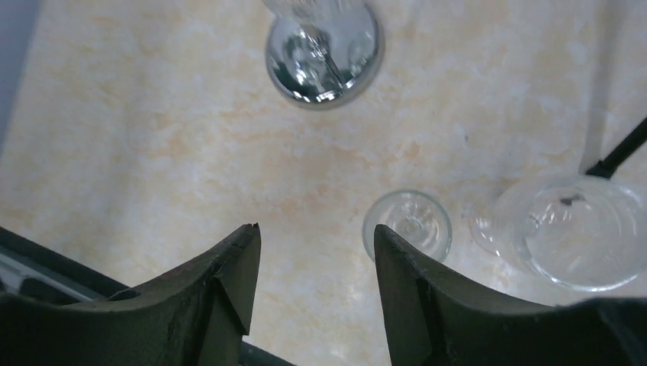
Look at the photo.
Operator: How far is the surface at (525, 116) from where the picture was taken? I need it in m. Round it. Reply in plain English.
Robot: Depth: 0.34 meters.
Operator: checking depth order, the surface at (352, 58) or the surface at (602, 345) nearer the camera? Reply in plain English.
Robot: It looks like the surface at (602, 345) is nearer.
Operator: So which is further, the surface at (381, 44) or the surface at (107, 59)? Reply in plain English.
Robot: The surface at (107, 59) is deeper.
Operator: how far apart the surface at (525, 116) and the surface at (381, 44)
I need it in m. Round it. Reply in plain English.
Robot: Looks like 0.18 meters.
